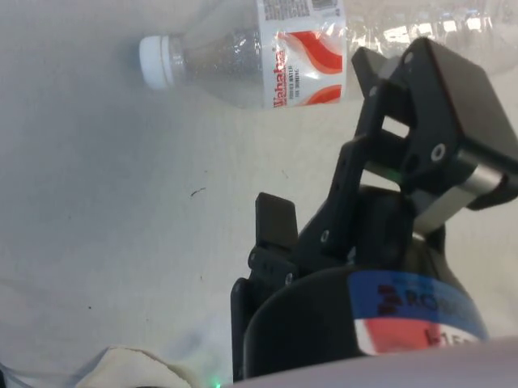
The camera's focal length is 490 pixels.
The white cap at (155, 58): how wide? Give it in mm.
18 mm

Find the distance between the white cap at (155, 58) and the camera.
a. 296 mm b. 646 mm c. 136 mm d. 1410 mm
a

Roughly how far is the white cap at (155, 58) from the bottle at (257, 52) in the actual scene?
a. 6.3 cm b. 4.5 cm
a

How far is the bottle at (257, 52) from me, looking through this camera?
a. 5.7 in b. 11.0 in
b

